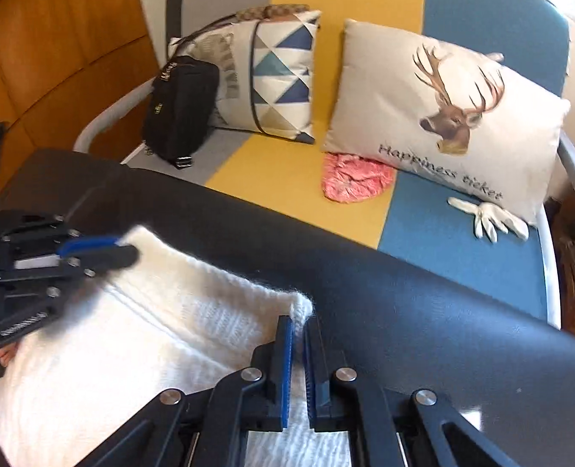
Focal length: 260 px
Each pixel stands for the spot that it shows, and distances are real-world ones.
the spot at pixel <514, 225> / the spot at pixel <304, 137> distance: 19.9 in
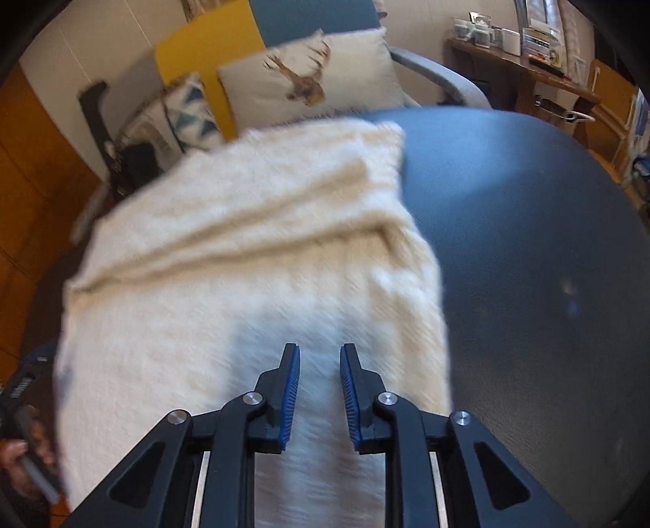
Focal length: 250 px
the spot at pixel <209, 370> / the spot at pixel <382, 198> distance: 6.4 in
